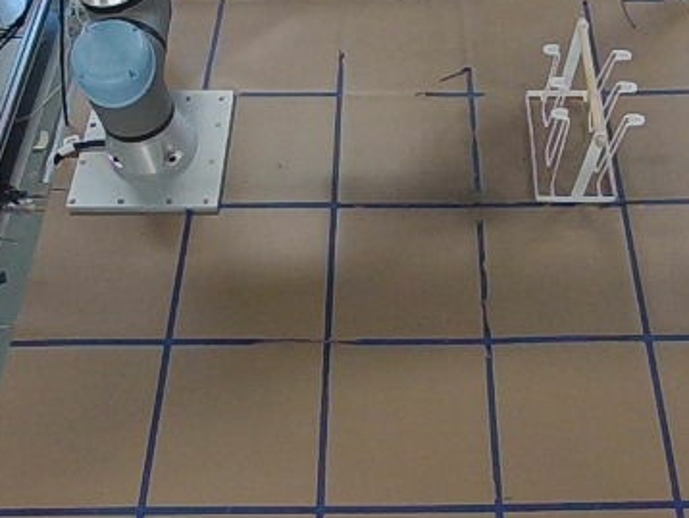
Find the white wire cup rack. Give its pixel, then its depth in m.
(574, 143), 1.228 m
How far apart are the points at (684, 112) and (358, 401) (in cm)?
76.8
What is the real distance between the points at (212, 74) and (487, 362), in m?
0.736
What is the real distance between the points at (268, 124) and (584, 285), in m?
0.611
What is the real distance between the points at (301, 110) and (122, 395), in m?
0.569
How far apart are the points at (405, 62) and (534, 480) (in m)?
0.781
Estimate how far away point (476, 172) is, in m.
1.210
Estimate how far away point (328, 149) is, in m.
1.238
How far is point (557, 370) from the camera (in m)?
1.036
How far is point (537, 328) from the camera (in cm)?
106.7
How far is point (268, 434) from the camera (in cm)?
99.5
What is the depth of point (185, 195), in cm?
117.6
